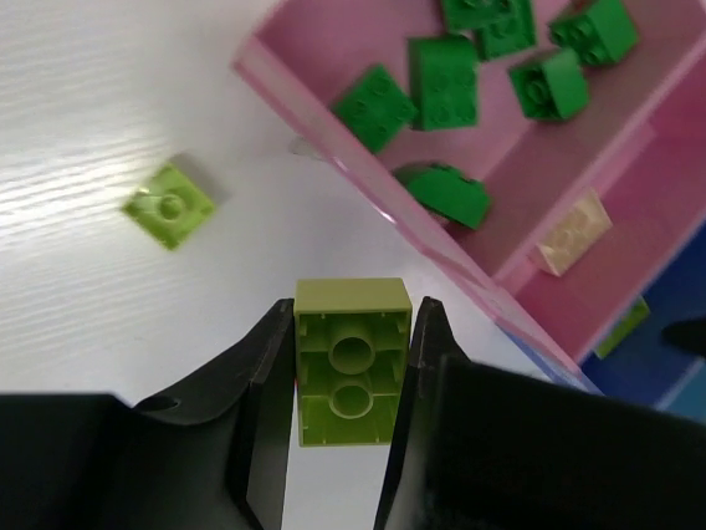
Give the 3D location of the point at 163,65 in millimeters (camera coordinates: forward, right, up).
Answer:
(223, -88, 93)

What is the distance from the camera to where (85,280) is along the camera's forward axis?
23.7 centimetres

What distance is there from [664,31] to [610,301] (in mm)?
140

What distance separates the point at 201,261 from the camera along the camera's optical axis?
0.253m

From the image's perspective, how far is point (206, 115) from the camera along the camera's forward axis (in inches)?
9.26

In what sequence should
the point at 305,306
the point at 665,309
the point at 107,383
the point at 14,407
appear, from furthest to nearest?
the point at 665,309 > the point at 107,383 > the point at 305,306 > the point at 14,407

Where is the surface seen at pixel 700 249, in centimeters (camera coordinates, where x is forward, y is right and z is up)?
(33.0, 23.4, 1.0)

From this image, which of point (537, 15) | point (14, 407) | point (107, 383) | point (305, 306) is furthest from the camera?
point (537, 15)

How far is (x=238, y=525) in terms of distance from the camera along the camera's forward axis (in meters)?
0.075

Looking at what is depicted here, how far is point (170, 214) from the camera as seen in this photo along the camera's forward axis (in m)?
0.224

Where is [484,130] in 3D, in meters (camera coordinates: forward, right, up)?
(0.284, 0.076, 0.078)

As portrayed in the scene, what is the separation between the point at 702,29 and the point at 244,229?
0.244 metres

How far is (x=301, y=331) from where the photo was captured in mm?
130

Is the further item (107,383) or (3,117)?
(107,383)

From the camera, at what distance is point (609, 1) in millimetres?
249

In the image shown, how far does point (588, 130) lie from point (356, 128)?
0.391ft

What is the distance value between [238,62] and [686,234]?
248 mm

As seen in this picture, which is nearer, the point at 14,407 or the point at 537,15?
the point at 14,407

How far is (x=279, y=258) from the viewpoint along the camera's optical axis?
0.872 feet

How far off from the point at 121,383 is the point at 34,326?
0.051 metres

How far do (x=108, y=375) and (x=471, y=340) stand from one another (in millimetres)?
218

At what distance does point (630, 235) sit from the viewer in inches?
11.20

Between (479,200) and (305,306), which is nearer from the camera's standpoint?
(305,306)
